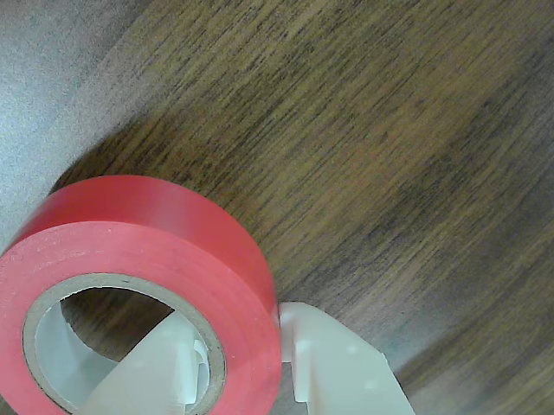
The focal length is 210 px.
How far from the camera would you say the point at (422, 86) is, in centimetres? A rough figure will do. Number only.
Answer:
11
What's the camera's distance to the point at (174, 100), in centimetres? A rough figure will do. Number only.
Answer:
10
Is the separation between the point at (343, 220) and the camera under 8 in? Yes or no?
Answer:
Yes
